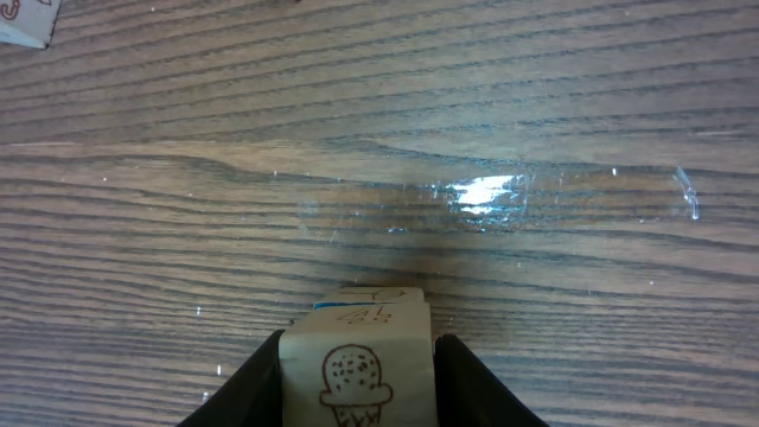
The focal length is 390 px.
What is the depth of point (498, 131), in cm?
13.2
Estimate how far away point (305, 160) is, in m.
0.141
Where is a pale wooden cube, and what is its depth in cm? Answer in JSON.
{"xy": [357, 367], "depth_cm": 7.6}
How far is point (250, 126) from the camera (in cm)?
14.5
